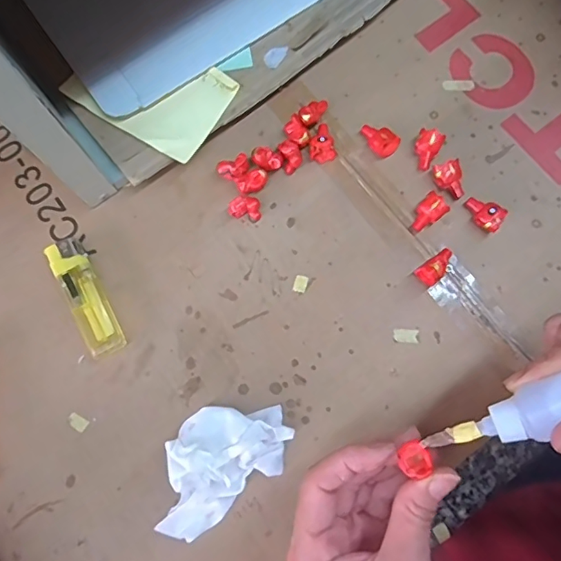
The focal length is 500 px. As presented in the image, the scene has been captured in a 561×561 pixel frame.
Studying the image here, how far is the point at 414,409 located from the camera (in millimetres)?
304

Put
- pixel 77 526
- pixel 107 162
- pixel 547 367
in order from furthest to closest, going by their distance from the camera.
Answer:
pixel 107 162
pixel 77 526
pixel 547 367

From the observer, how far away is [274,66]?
0.342 metres

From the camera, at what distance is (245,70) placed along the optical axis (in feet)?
1.123

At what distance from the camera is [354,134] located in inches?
13.60

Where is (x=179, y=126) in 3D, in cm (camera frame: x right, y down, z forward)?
(-6.6, -10.1, 33.1)

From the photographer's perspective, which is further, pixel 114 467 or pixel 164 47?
pixel 164 47

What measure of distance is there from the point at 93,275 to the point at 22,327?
0.055 m

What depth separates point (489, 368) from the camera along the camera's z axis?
1.006ft

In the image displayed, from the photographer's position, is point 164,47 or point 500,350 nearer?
point 500,350

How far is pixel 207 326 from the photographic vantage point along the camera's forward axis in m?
0.321

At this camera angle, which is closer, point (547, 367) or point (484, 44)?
point (547, 367)

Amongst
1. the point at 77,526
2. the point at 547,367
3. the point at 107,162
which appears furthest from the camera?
the point at 107,162

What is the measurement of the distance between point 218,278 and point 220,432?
0.097m

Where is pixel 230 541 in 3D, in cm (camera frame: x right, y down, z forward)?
(-2.9, 15.2, 29.2)

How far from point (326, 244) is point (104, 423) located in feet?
0.589

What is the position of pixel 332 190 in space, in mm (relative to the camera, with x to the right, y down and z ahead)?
(35, -60, 337)

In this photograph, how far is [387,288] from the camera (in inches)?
12.61

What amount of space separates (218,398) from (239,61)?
0.224 meters

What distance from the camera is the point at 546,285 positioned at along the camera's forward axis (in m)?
0.319

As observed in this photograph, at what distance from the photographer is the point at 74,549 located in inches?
11.46

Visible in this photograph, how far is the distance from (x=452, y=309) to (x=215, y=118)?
198 millimetres

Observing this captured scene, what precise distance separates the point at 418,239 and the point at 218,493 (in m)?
0.197
